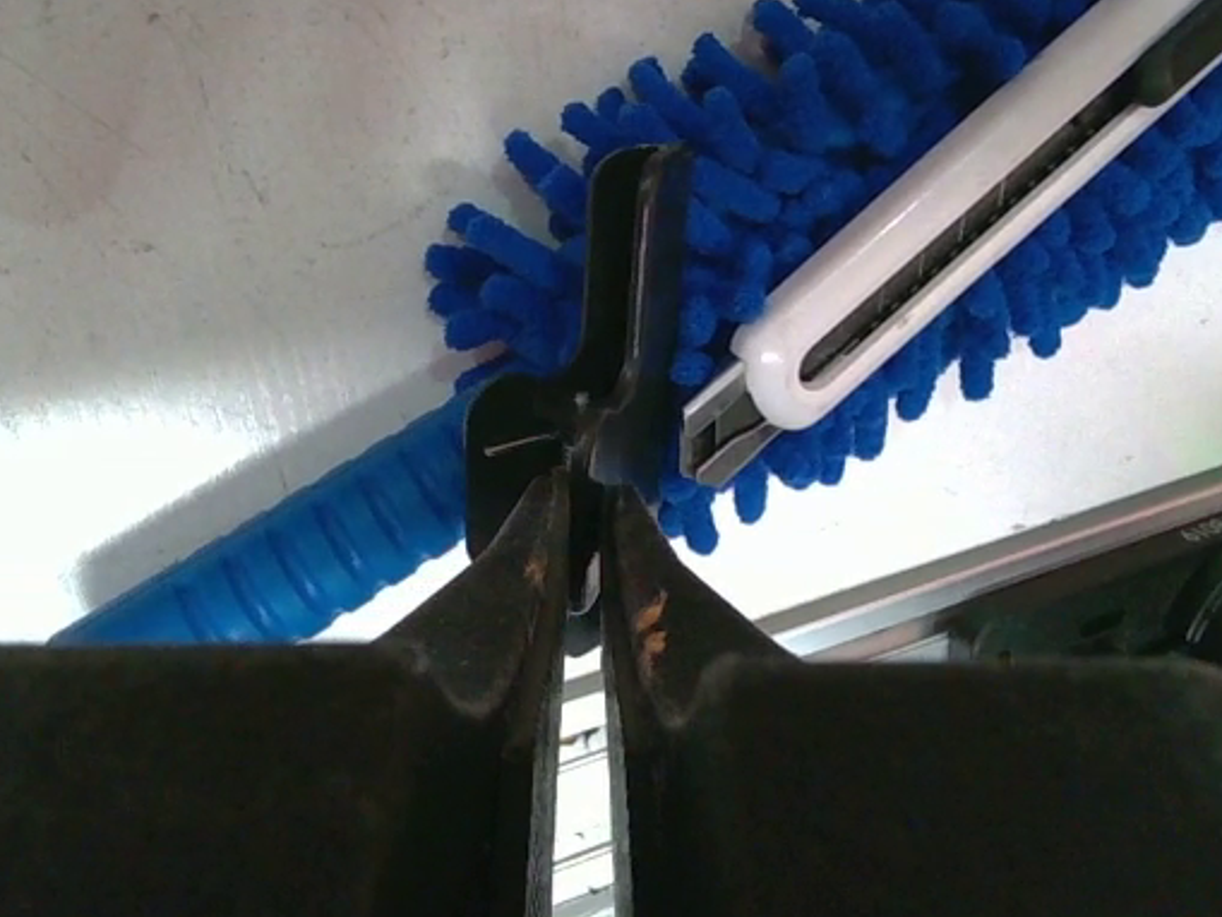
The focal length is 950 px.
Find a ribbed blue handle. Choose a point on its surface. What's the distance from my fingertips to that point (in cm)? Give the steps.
Where the fingertips would meet: pixel (587, 502), depth ≈ 14.9 cm
Ribbed blue handle: pixel (356, 531), depth ≈ 16.6 cm
Forward = object depth - fingertip depth = 16.6 - 14.9 = 1.7 cm
Right of the fingertips ≈ -4.1 cm
Down from the fingertips ≈ 0.7 cm
Distance = √(forward² + right² + down²) = √(1.7² + (-4.1)² + 0.7²) = 4.5 cm
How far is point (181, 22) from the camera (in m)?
0.157
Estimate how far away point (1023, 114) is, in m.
0.166
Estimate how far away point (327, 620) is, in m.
0.170
